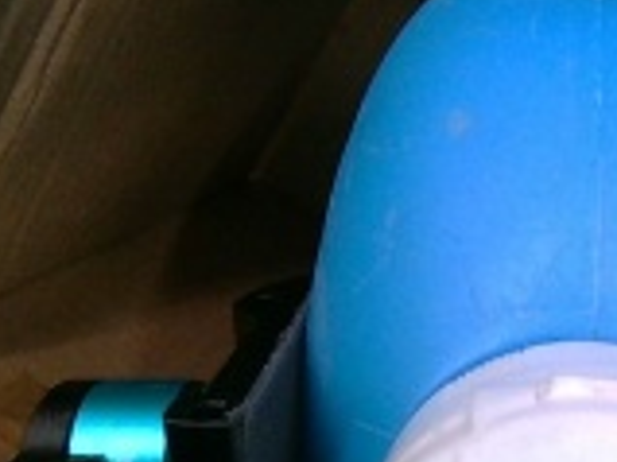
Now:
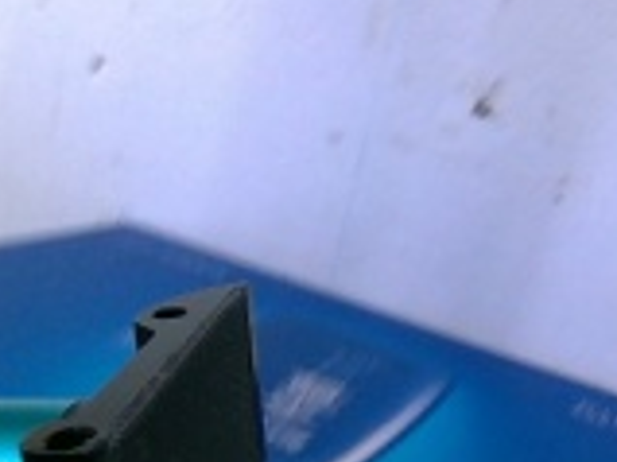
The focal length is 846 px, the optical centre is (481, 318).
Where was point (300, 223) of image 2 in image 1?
out of view
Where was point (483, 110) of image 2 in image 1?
out of view
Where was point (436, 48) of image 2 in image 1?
out of view
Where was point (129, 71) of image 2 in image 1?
out of view
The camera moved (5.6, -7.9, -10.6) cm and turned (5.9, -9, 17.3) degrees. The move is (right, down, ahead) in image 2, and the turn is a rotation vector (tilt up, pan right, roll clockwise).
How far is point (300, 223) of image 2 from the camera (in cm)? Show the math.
Same point in image 1: out of view, so can't triangulate
Estimated depth ≈ 33.1 cm
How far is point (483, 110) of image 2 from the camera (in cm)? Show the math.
Same point in image 1: out of view, so can't triangulate
Estimated depth ≈ 31.1 cm
